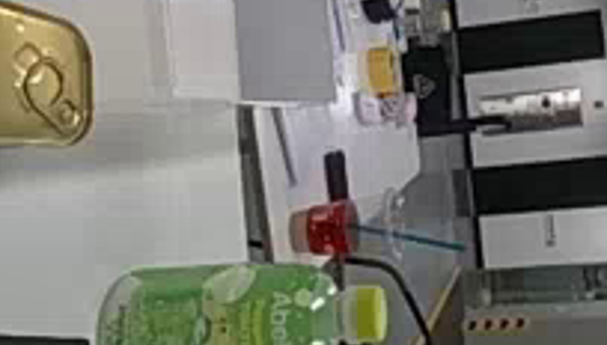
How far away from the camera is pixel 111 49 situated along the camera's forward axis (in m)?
0.305

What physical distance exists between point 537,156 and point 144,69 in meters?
7.770

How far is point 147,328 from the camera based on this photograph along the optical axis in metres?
0.383

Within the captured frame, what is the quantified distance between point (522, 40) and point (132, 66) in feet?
24.601

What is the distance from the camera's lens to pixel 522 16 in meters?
7.116

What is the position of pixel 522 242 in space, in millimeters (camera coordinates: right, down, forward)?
(2648, 854, 7676)

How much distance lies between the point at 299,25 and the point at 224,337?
26.1cm

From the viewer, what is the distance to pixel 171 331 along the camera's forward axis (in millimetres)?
378

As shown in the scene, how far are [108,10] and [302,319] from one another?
18.5cm

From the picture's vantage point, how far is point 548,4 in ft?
23.116

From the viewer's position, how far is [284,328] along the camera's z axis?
35.9cm

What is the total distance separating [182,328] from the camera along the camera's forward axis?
375mm

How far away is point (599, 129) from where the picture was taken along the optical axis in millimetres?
7175

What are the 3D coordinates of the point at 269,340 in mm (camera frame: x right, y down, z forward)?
(-16, 88, 360)

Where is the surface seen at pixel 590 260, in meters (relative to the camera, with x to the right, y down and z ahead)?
(3.436, 1.069, 7.493)

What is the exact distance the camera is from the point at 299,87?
52.1cm
